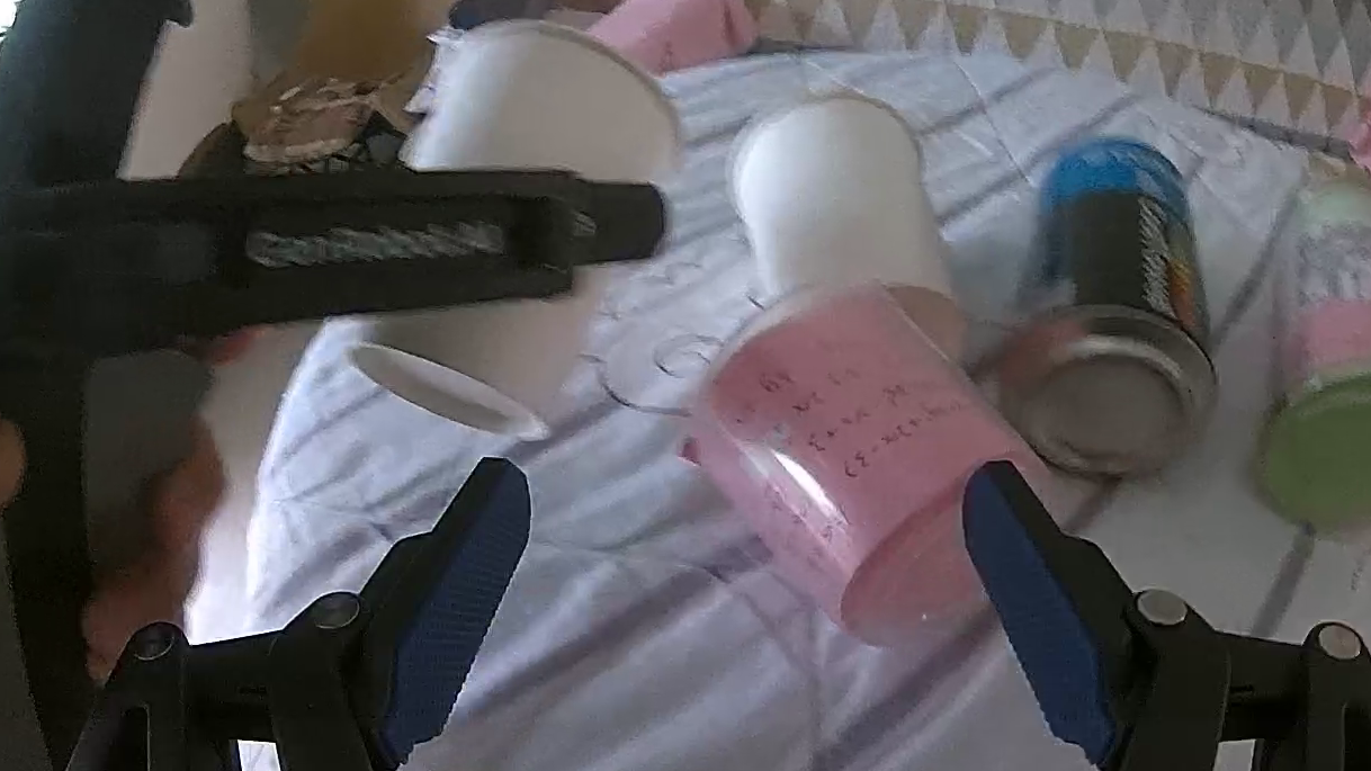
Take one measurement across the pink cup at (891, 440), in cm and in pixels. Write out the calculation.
True size ≈ 5.5 cm
Endpoints: (770, 547), (965, 376)
Size in pixels = √((965 − 770)² + (547 − 376)²) = 259 px
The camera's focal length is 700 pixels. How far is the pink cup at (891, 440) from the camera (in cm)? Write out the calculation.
Depth = focal length × true size / size in pixels = 700 × 5.5 / 259 = 14.9 cm
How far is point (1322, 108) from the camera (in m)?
1.034
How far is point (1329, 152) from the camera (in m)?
1.063
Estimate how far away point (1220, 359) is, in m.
0.215
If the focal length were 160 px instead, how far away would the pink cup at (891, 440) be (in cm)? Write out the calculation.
Depth = focal length × true size / size in pixels = 160 × 5.5 / 259 = 3.4 cm
